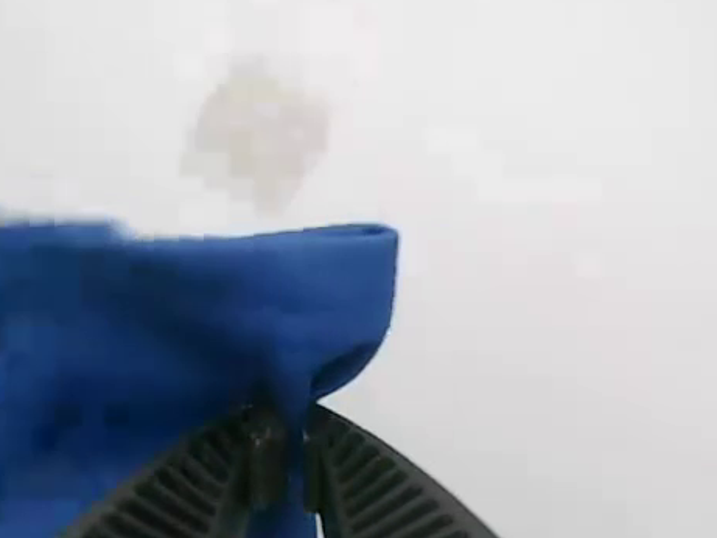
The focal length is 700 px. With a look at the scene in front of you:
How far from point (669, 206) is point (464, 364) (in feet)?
0.42

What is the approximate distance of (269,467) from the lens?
119 mm

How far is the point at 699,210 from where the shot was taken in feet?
1.17

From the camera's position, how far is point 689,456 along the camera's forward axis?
0.37m

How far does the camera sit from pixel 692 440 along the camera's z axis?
1.199 feet

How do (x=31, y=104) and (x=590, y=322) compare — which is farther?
(x=590, y=322)

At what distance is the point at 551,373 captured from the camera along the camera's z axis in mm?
361

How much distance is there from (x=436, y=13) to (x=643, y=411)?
8.87 inches

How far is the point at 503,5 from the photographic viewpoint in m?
0.34

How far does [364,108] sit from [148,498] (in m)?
0.27

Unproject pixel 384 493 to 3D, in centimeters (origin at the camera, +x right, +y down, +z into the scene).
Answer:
(0.4, 3.2, 10.0)

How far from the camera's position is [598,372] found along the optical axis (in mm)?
362

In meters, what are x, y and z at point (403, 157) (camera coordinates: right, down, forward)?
(0.022, -0.054, 0.343)

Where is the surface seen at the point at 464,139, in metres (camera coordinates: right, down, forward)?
(0.051, -0.063, 0.344)

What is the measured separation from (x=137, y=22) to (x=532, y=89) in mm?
188

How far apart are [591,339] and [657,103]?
0.397ft

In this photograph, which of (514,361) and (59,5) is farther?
(514,361)

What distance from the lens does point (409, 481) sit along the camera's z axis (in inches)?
4.04

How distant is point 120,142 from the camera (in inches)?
12.67

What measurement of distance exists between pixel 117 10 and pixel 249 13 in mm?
59
